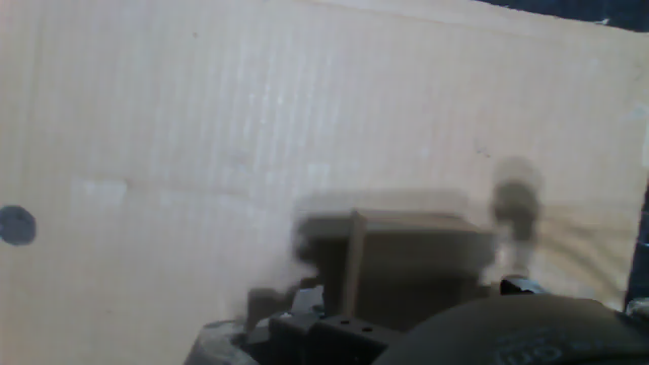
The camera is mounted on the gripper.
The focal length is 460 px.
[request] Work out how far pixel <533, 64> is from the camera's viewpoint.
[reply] It's about 0.246 m away.
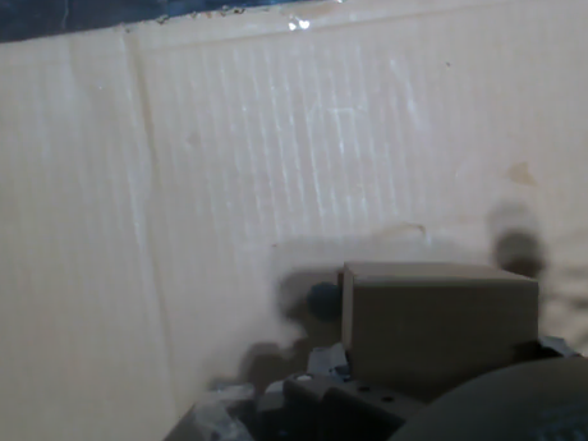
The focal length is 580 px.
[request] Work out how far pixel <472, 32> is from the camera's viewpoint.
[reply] It's about 0.301 m away.
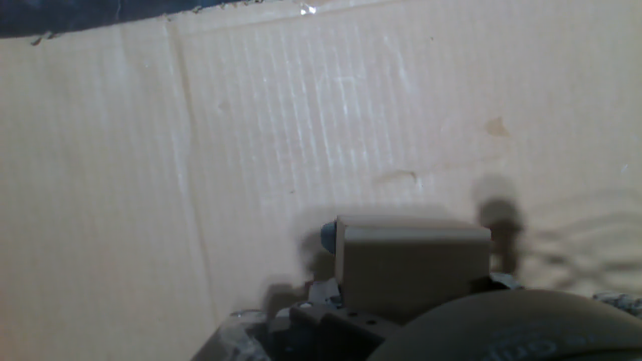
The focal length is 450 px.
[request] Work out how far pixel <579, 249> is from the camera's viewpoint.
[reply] It's about 0.297 m away.
